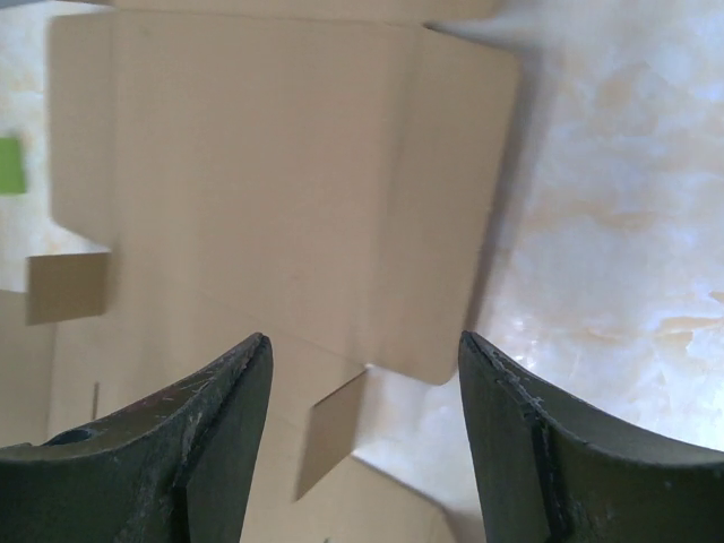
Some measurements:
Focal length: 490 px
depth from camera for the surface at column 397, row 93
A) 10.0 in
B) 5.9 in
A
Is it more than 6 in from the camera to the surface at column 386, row 503?
A) No
B) Yes
B
Estimate how far from the lens the surface at column 161, row 69 is.
A) 26.3 in
B) 13.7 in
B
